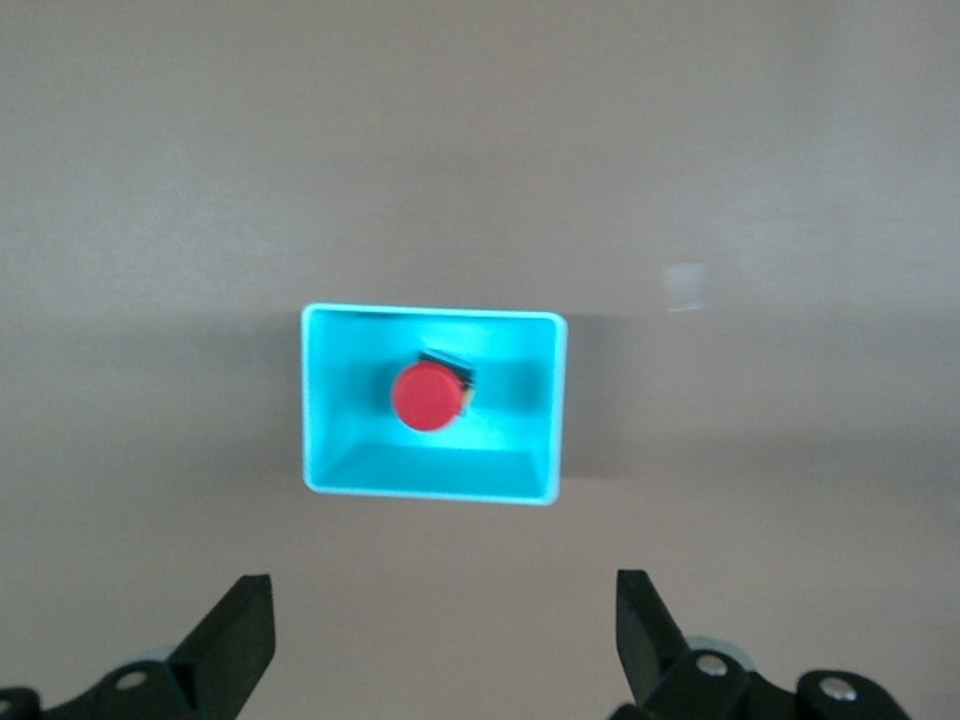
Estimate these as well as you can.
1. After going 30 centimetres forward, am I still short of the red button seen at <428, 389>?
no
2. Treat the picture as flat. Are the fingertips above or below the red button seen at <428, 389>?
In the picture, the fingertips are below the red button seen at <428, 389>.
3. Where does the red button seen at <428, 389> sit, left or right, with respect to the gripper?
Confirmed: left.
